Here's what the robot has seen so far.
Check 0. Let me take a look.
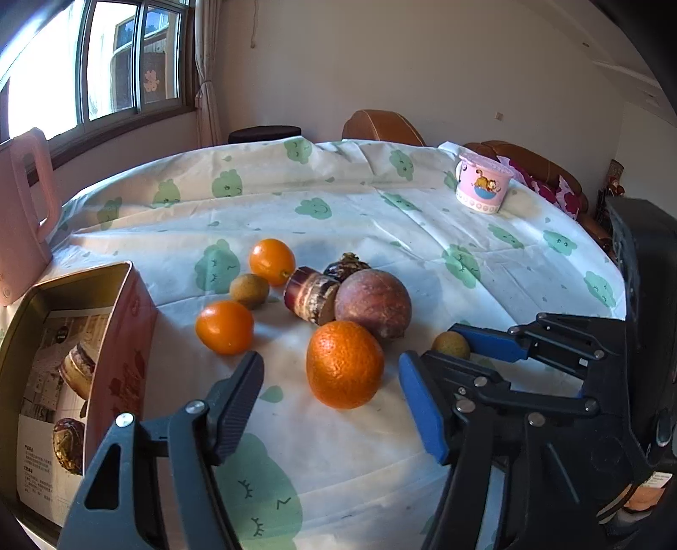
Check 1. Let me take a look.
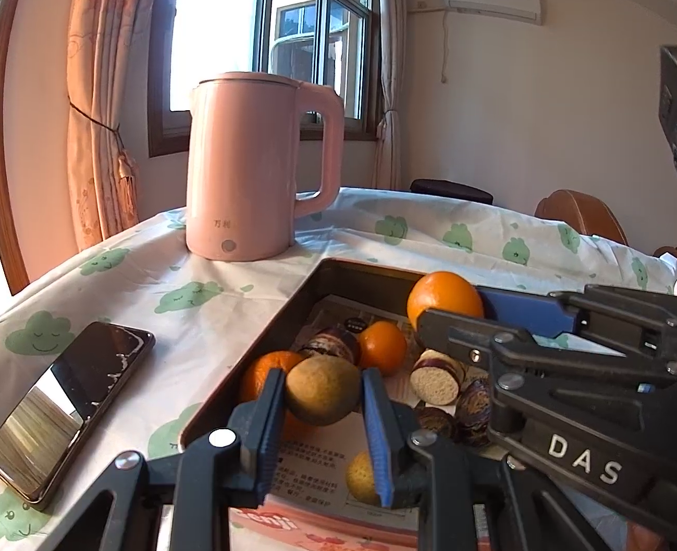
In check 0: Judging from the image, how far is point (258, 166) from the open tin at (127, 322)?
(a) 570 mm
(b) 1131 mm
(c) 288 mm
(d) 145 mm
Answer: (c) 288 mm
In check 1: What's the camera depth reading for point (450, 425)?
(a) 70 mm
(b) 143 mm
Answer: (b) 143 mm
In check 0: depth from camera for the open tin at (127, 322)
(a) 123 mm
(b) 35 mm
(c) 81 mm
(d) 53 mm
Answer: (a) 123 mm
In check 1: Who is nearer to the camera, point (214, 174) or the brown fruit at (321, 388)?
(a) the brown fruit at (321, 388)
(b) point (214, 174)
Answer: (a) the brown fruit at (321, 388)
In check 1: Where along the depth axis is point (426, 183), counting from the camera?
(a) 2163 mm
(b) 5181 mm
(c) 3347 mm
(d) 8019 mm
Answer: (a) 2163 mm
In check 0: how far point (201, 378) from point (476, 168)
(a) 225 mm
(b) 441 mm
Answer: (b) 441 mm
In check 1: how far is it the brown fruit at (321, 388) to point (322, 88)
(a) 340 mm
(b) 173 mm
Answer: (a) 340 mm
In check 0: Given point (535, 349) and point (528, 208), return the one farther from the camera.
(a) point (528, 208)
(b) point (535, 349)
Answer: (a) point (528, 208)
